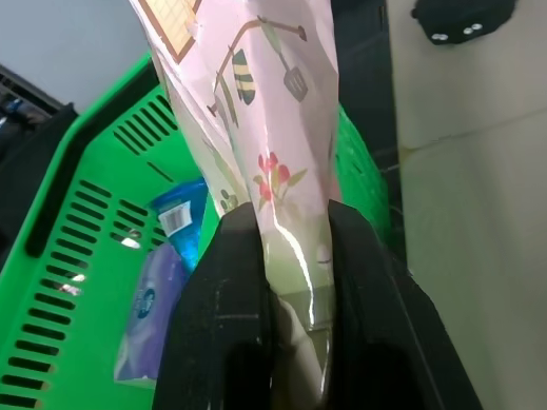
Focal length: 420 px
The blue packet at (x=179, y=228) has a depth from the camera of 36.8 cm.
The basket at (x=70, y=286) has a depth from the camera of 33.3 cm.
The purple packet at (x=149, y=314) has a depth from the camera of 33.8 cm.
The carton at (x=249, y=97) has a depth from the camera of 6.8 cm.
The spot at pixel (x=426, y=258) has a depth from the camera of 25.3 cm.
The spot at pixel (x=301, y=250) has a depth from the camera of 6.3 cm.
